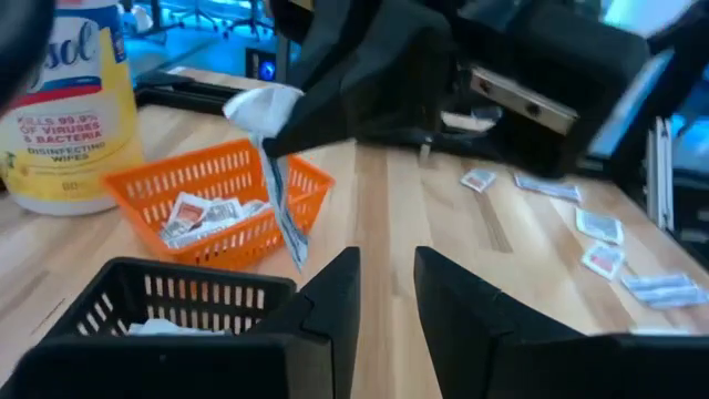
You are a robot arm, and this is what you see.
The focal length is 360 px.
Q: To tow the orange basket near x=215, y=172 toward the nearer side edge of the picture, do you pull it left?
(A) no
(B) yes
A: B
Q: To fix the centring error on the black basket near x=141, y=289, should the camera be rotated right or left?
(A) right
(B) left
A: B
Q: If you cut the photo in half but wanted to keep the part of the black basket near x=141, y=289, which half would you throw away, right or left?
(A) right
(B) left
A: A
